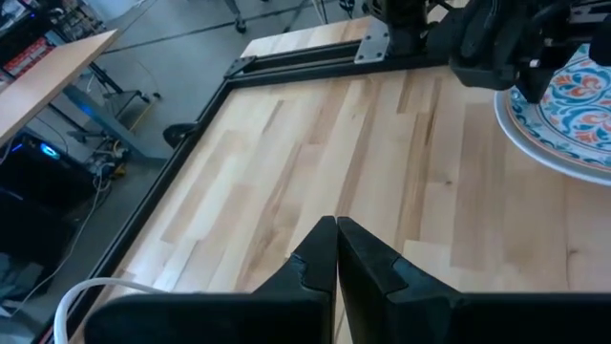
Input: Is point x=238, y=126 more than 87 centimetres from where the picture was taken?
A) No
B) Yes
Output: A) No
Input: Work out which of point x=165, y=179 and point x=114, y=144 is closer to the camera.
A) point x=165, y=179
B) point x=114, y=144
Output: A) point x=165, y=179
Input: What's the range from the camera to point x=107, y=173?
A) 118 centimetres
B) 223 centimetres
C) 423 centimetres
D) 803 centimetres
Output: B) 223 centimetres
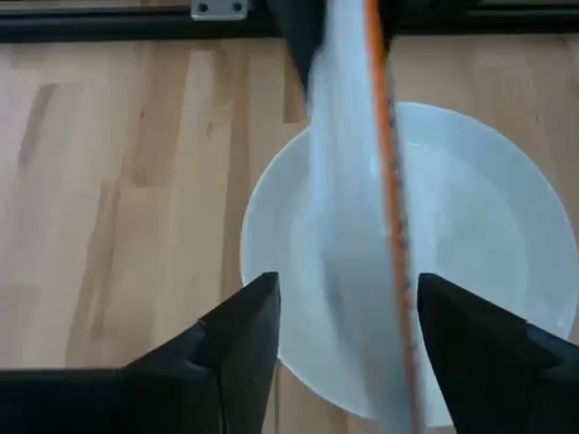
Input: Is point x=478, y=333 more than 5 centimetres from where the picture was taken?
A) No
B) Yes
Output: B) Yes
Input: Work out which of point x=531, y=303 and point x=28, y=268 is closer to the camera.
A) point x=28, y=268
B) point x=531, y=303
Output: B) point x=531, y=303
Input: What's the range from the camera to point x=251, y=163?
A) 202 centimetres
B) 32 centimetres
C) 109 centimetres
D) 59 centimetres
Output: B) 32 centimetres
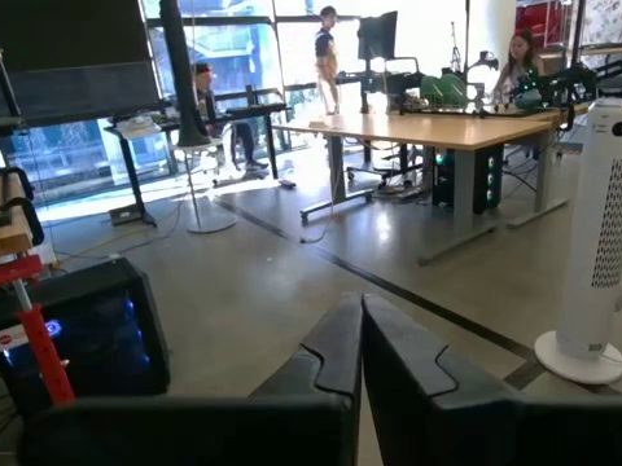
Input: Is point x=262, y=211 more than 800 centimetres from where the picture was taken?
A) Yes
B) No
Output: B) No
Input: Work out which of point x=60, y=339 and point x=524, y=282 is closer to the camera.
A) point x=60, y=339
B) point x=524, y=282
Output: A) point x=60, y=339
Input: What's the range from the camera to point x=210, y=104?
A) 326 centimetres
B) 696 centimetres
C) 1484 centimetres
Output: A) 326 centimetres
